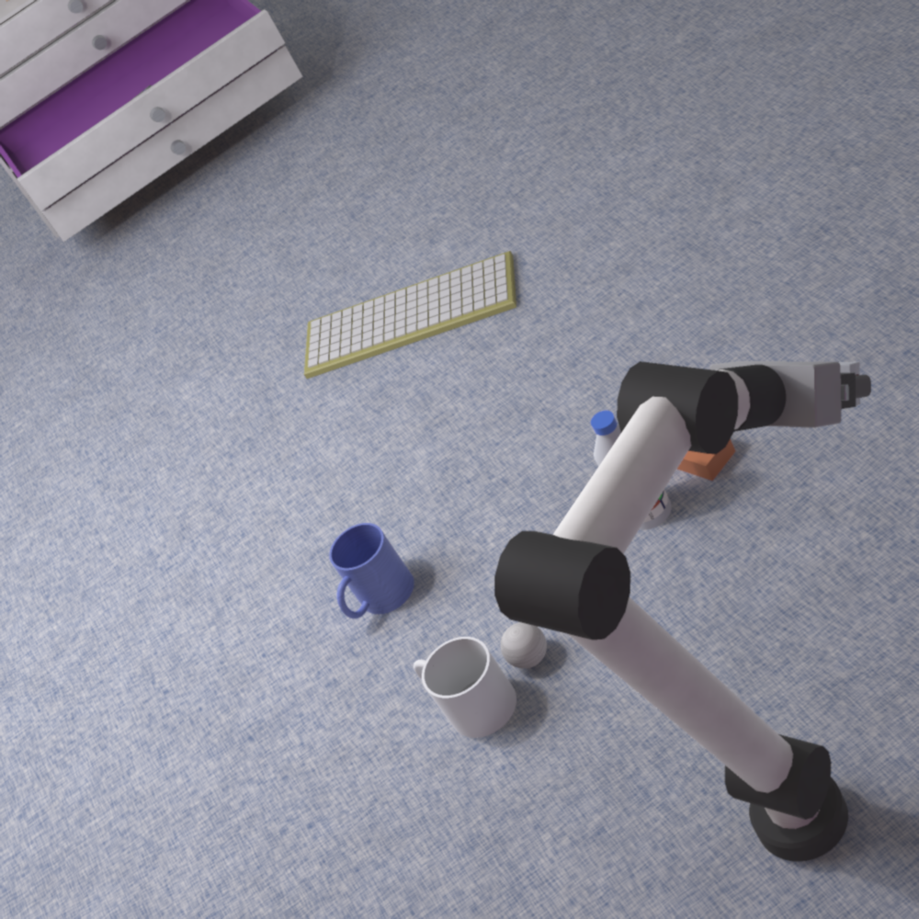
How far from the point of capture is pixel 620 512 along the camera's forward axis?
1356 millimetres

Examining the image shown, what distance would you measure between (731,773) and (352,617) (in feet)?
2.149

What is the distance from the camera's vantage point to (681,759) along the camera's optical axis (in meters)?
1.863

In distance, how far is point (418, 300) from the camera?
2.618 meters

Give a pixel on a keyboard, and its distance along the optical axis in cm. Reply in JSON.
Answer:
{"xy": [411, 314], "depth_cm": 260.1}

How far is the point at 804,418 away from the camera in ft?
5.067

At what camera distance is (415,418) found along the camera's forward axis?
8.048ft

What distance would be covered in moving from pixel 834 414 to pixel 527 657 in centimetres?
59.5

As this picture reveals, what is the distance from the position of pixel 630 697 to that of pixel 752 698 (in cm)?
14.8

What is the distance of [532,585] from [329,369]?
1358 mm

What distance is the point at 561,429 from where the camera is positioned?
7.573ft

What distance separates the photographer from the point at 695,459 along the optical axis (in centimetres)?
212.3

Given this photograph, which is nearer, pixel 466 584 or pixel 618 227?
pixel 466 584

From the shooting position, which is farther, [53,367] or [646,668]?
[53,367]

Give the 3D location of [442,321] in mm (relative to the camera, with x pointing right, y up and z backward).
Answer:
(-26, 213, -2559)

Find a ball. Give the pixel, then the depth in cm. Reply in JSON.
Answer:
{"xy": [523, 645], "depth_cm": 200.4}

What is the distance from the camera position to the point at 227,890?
2.001 meters

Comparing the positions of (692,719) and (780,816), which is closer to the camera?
(692,719)

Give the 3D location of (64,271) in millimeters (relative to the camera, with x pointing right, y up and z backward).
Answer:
(-755, 360, -3173)
